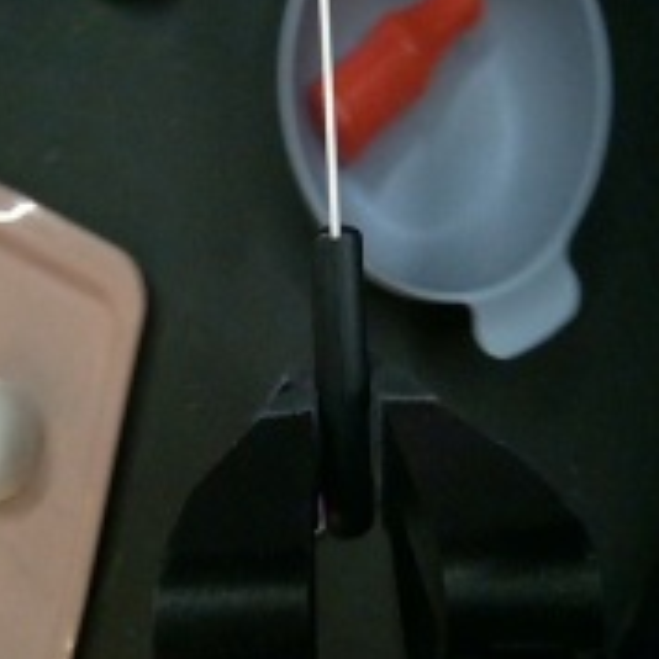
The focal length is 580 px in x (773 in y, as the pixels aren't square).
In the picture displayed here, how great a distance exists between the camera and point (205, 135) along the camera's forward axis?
0.237m

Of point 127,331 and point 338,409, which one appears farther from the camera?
point 127,331

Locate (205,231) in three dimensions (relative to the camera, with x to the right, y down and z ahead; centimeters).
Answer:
(-5.1, -3.0, 23.5)

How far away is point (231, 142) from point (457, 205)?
0.097 meters

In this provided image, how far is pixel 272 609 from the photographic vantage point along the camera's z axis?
2.80 inches

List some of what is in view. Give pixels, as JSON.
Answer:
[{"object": "pale bowl", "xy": [542, 201]}]

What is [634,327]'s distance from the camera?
253 millimetres

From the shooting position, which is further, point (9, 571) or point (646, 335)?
point (646, 335)

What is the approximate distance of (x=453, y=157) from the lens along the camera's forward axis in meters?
0.250

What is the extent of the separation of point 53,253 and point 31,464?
0.202 feet

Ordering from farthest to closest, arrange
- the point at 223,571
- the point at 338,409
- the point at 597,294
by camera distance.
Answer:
the point at 597,294, the point at 338,409, the point at 223,571

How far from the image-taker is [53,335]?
22.1 cm

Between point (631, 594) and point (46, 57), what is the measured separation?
0.296 metres

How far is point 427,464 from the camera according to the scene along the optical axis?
0.092 metres

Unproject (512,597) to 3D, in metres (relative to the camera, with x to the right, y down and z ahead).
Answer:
(0.022, 0.025, 0.072)

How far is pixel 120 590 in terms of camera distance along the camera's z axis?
0.226 meters

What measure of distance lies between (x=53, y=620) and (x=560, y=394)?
21.4cm

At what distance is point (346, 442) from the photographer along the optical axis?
114mm
